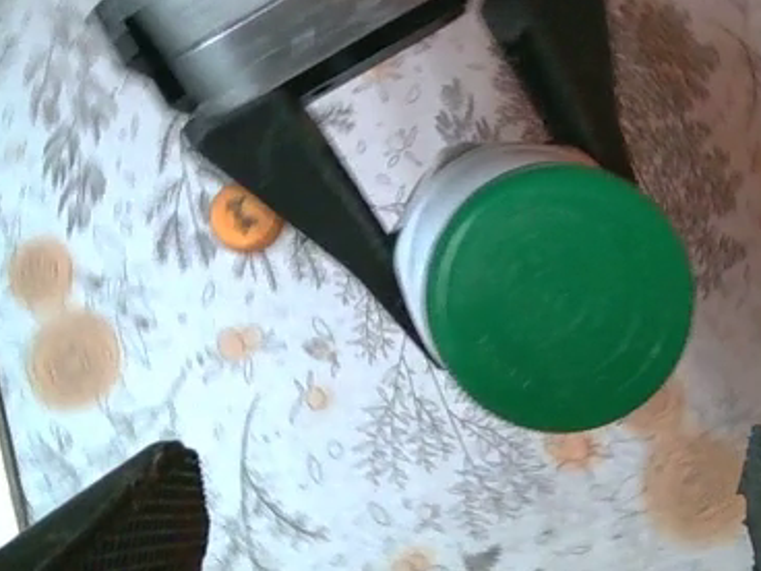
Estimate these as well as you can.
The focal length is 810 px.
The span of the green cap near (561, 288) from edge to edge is four centimetres.
